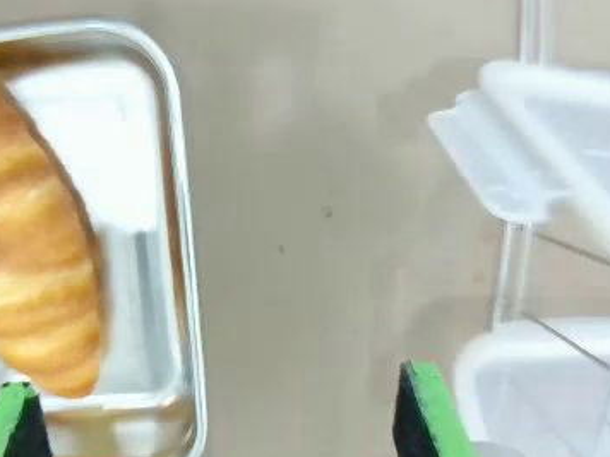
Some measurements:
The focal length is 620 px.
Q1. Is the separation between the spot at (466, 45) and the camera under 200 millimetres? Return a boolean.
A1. false

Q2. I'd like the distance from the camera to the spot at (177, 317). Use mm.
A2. approximately 282 millimetres

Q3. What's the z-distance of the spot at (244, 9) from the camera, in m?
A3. approximately 0.255 metres

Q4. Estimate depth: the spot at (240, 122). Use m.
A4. approximately 0.266 metres

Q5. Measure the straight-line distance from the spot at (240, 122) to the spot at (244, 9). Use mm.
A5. approximately 49 millimetres

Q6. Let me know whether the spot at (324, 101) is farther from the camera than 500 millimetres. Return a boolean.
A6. false

